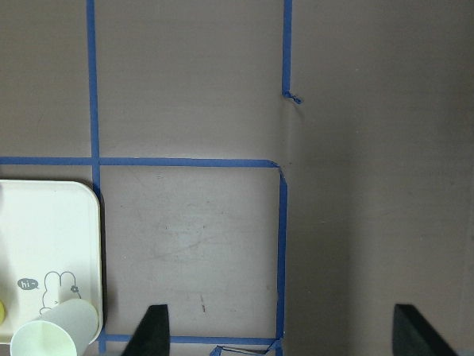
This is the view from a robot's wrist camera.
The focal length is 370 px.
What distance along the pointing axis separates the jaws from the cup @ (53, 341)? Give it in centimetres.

29.1

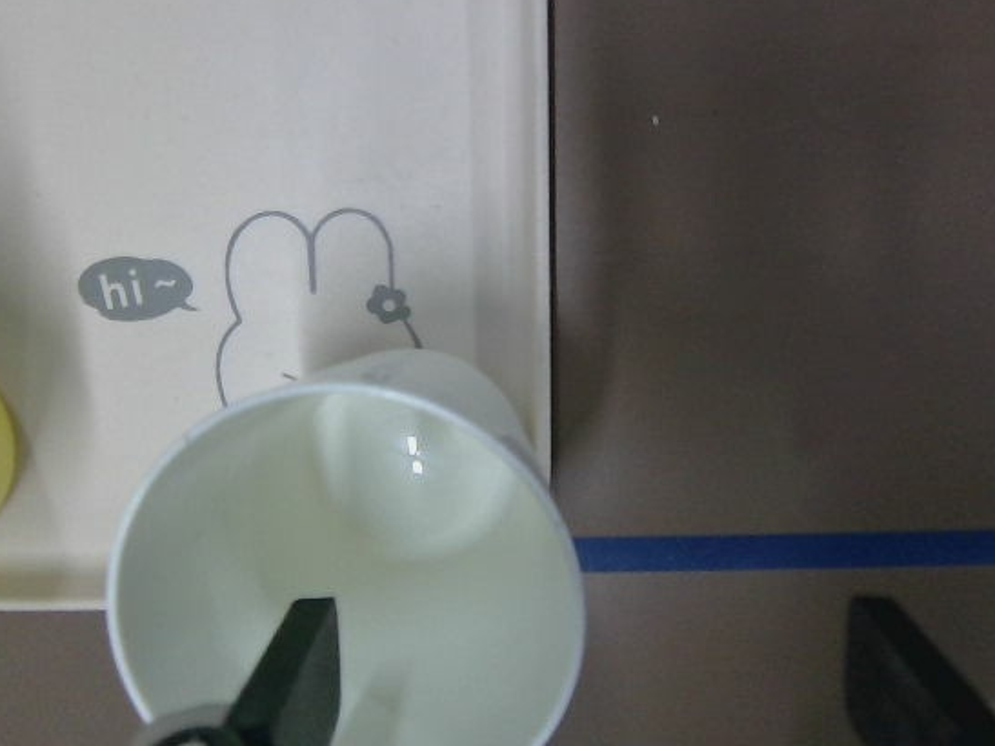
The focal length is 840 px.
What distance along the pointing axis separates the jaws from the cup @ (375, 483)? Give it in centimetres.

6.0

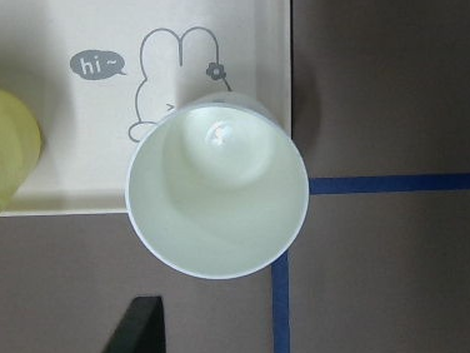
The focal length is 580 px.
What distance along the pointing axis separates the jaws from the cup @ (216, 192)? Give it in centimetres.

16.3

